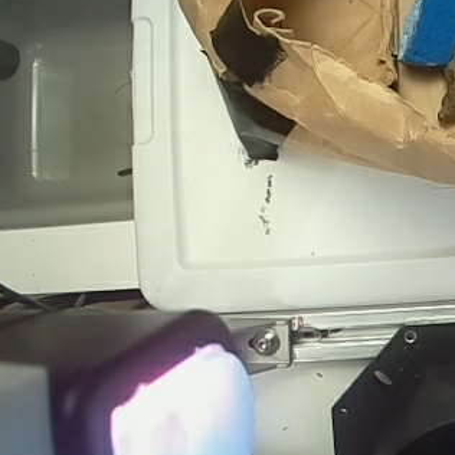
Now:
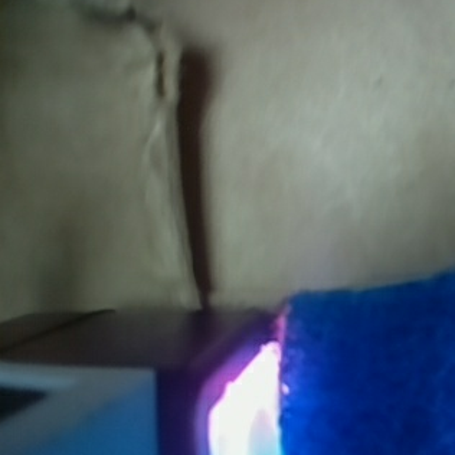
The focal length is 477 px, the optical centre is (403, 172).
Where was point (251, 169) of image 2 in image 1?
out of view
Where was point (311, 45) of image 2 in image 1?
out of view
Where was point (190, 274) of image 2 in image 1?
out of view
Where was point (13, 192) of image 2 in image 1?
out of view
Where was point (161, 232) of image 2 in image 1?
out of view
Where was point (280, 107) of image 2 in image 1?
out of view
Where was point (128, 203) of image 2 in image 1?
out of view
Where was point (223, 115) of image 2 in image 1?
out of view
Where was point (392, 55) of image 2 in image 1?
out of view
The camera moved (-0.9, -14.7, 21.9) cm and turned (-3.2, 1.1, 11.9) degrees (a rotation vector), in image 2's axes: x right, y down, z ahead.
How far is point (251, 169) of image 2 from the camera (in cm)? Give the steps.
Same point in image 1: out of view, so can't triangulate
Depth ≈ 6.8 cm
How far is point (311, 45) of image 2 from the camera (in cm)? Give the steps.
Same point in image 1: out of view, so can't triangulate
Depth ≈ 6.9 cm
